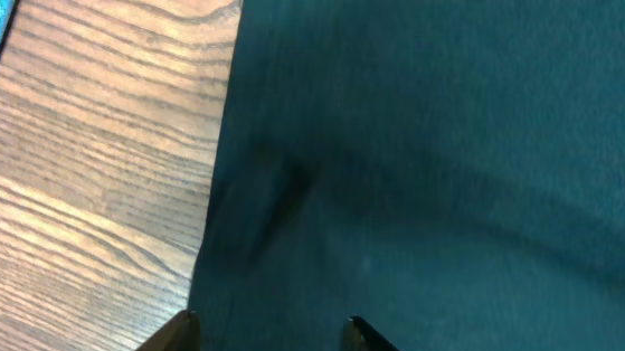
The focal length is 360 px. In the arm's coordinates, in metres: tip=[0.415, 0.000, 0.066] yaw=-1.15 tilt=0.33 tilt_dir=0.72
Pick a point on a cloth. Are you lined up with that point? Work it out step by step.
Cloth: at (419, 201)
Going straight down, the gripper lands at: (287, 254)
Error right in the picture ≈ 0.057 m
Error up in the picture ≈ 0.026 m
Picture right, in the arm's axes = (cos(yaw), sin(yaw)) = (cos(-1.15), sin(-1.15)) = (0.408, -0.913)
Picture up, in the arm's axes = (-sin(yaw), cos(yaw)) = (0.913, 0.408)
Move = error right × picture right + error up × picture up = 0.057 × (0.408, -0.913) + 0.026 × (0.913, 0.408) = (0.047, -0.041) m
Goal = tip + move = (0.415, 0.000) + (0.047, -0.041) = (0.462, -0.041) m
Length of the move = √(0.047² + (-0.041)²) = 0.062 m
Lined up (within 0.02 m)? 0.062 ≥ 0.02, so no
